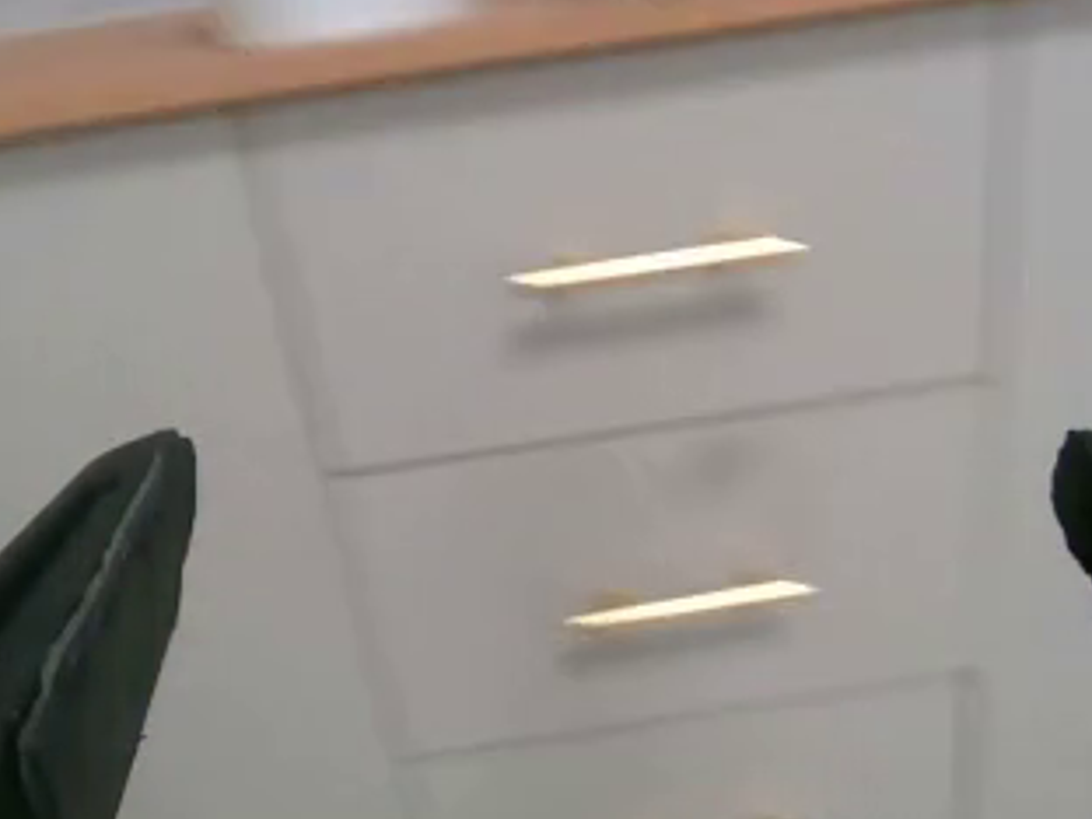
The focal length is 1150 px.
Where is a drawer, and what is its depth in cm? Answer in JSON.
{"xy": [799, 138], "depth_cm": 60.6}
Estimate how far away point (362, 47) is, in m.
0.552
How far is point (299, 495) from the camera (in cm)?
68.1
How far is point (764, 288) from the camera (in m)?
0.648
